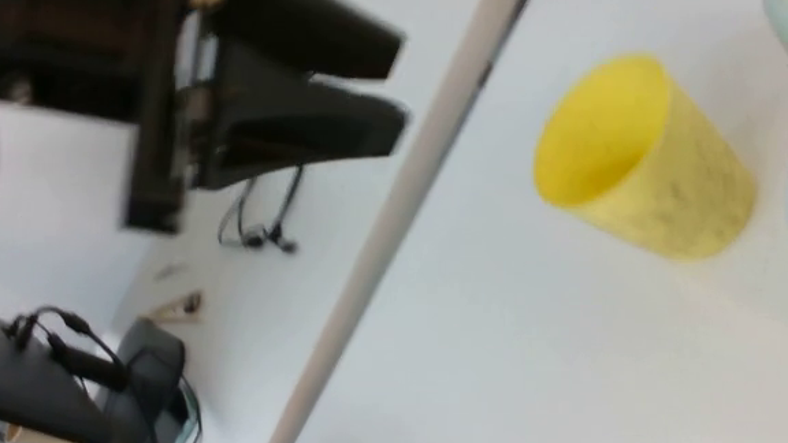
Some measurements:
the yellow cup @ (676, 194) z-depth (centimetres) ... 37
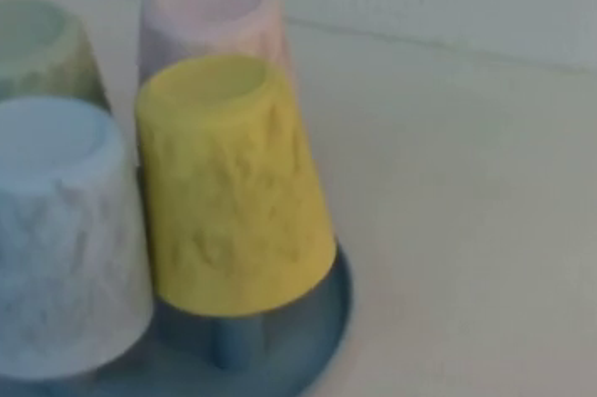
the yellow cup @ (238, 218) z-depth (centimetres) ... 38
